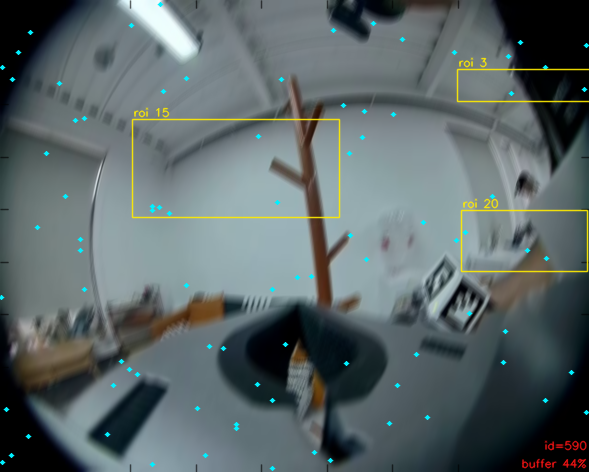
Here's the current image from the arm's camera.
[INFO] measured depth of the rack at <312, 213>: 11.7 inches
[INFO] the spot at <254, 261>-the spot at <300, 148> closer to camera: the spot at <300, 148>
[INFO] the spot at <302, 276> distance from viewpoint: 48.0 inches
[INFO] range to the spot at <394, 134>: 42.7 inches
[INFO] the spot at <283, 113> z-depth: 53.0 inches
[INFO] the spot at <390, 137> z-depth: 43.0 inches
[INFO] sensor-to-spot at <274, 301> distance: 49.0 inches
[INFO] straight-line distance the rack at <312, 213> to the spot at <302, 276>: 39.7 inches
